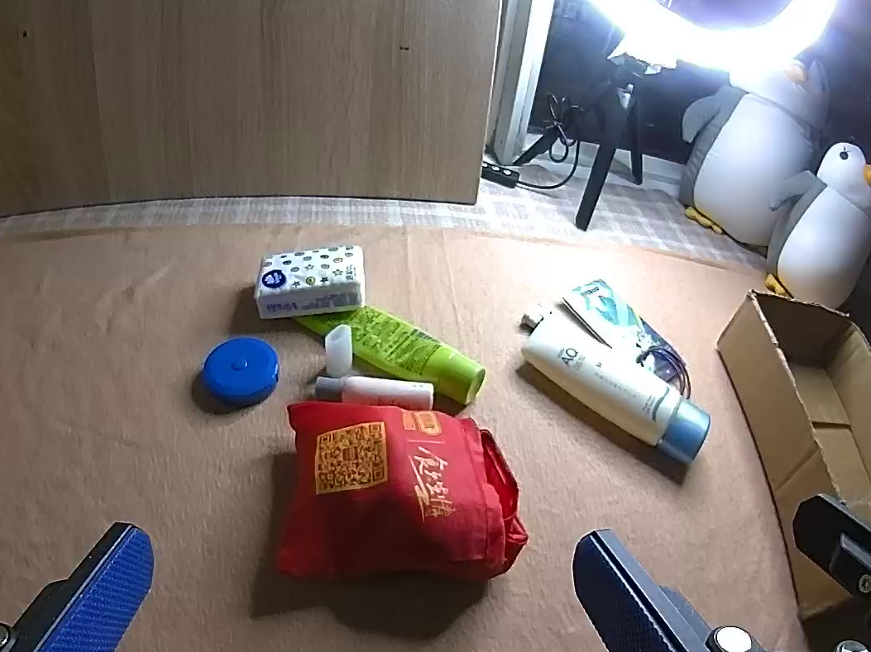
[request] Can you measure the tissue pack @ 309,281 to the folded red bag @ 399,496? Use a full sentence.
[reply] The Euclidean distance from the tissue pack @ 309,281 to the folded red bag @ 399,496 measures 17.4 centimetres.
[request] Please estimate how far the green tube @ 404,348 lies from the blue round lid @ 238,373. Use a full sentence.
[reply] The straight-line distance between the green tube @ 404,348 and the blue round lid @ 238,373 is 11.0 centimetres.
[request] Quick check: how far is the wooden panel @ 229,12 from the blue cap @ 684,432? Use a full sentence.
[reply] The distance from the wooden panel @ 229,12 to the blue cap @ 684,432 is 50.0 centimetres.
